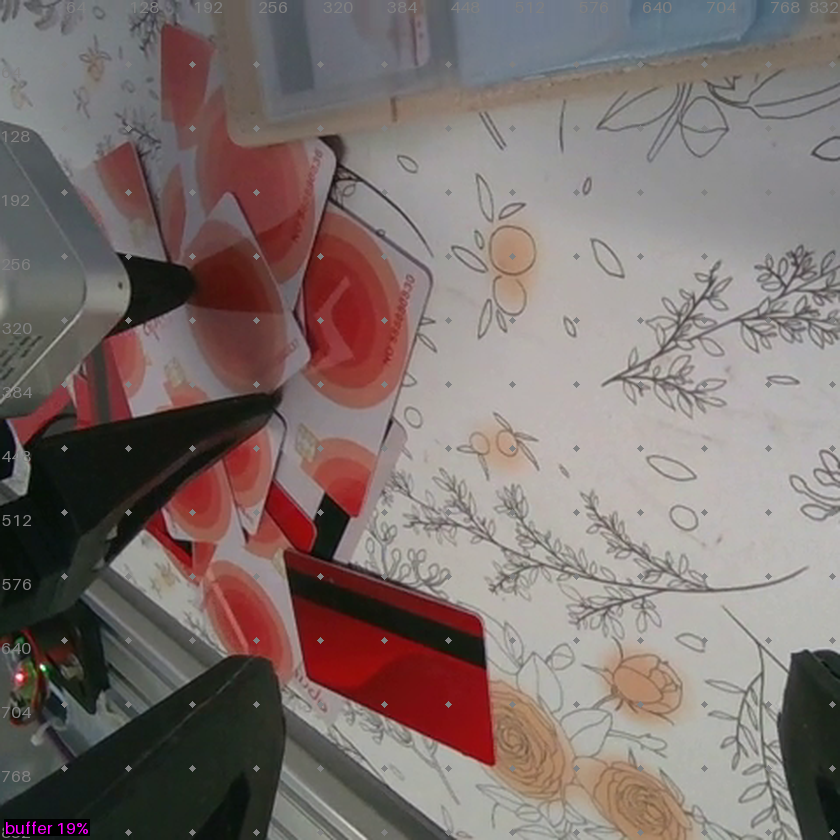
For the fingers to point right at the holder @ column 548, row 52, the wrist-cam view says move up.
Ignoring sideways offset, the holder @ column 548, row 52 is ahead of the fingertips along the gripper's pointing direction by 7.8 cm.
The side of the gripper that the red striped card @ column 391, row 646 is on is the left.
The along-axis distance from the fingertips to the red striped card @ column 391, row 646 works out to 11.3 cm.
